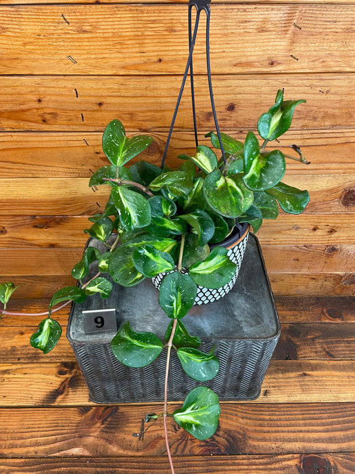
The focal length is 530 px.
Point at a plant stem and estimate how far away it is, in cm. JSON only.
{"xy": [166, 392], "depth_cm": 65.0}
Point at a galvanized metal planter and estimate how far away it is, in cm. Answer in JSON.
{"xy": [211, 321], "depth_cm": 78.8}
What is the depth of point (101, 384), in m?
0.83
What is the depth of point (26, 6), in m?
0.73
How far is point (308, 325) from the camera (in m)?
0.99
